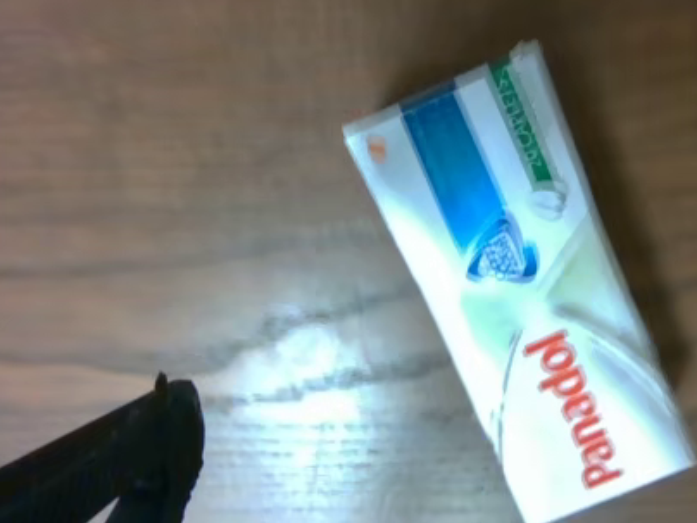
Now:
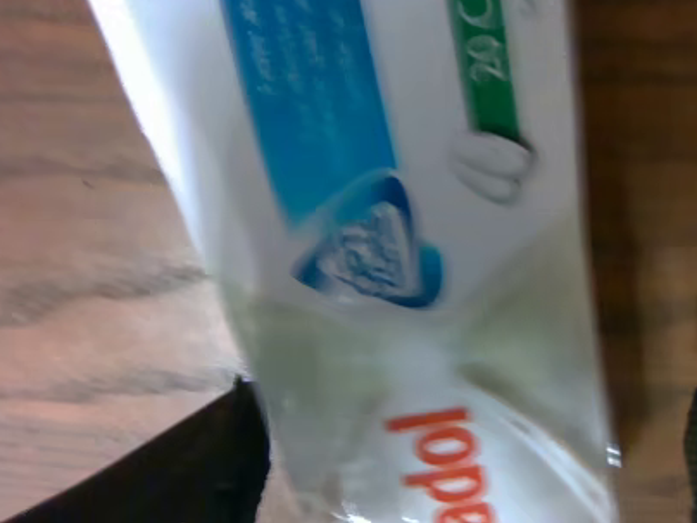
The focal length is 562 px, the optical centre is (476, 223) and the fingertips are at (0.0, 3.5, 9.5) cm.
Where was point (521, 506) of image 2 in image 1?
[608, 391]
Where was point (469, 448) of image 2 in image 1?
[571, 355]
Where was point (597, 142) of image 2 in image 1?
[612, 193]
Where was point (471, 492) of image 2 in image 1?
[578, 386]
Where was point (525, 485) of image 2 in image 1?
[606, 376]
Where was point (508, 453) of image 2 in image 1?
[591, 355]
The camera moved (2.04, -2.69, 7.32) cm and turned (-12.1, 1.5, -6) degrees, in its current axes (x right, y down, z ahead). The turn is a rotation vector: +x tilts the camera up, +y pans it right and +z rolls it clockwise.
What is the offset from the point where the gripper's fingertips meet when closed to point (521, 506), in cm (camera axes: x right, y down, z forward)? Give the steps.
Same point in image 1: (608, 391)
Lens distortion: small
Corrected for the turn = (608, 391) rotated by (12.1, -1.5, 6) degrees = (576, 279)
Disparity in y = 279 - 506 = -227 px
Pixels from centre = 279 - 223 = 56 px
Depth = (focal length × move down - pixels from centre × move ahead) / disparity = (562 × (-2.69) - 56 × 7.32) / (-227) = (-1511.78 - 409.92) / (-227) = -1921.7 / (-227) = 8.5 cm
Right of the camera = (x - centre x) × depth / focal length = (521 - 476) × 8.5 / 562 = 0.7 cm
Down from the camera = (y - centre y) × depth / focal length = (506 - 223) × 8.5 / 562 = 4.3 cm
From the fingertips = (right, down, depth) - fingertips = (0.7, 4.3, 8.5) - (0.0, 3.5, 9.5) = (0.7, 0.8, -1.0) cm
Between the fingers? yes
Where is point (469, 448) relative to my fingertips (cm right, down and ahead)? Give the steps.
Same point in image 1: (571, 355)
Lens distortion: small
Corrected for the turn = (571, 355) rotated by (12.1, -1.5, 6) degrees = (546, 242)
Disparity in y = 242 - 448 = -206 px
Pixels from centre = 242 - 223 = 19 px
Depth = (focal length × move down - pixels from centre × move ahead) / disparity = (562 × (-2.69) - 19 × 7.32) / (-206) = (-1511.78 - 139.08) / (-206) = -1650.86 / (-206) = 8.0 cm
Right of the camera = (x - centre x) × depth / focal length = (469 - 476) × 8.0 / 562 = -0.1 cm
Down from the camera = (y - centre y) × depth / focal length = (448 - 223) × 8.0 / 562 = 3.2 cm
From the fingertips = (right, down, depth) - fingertips = (-0.1, 3.2, 8.0) - (0.0, 3.5, 9.5) = (-0.1, -0.3, -1.5) cm
Between the fingers? yes
